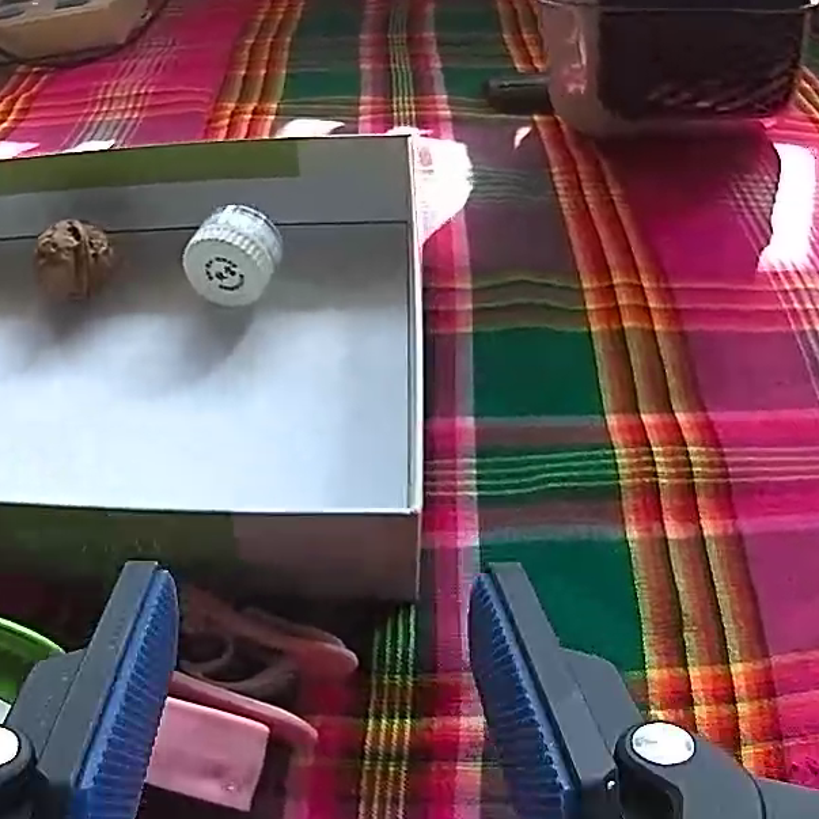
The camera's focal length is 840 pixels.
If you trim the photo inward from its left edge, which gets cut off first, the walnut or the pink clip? The walnut.
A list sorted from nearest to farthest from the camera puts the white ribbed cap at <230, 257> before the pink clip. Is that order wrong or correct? Wrong.
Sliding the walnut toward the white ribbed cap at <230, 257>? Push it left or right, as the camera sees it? Right.
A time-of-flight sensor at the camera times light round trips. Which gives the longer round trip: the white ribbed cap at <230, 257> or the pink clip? The white ribbed cap.
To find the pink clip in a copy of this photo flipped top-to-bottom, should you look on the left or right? Left.
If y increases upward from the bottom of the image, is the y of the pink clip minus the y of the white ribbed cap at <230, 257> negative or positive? Negative.
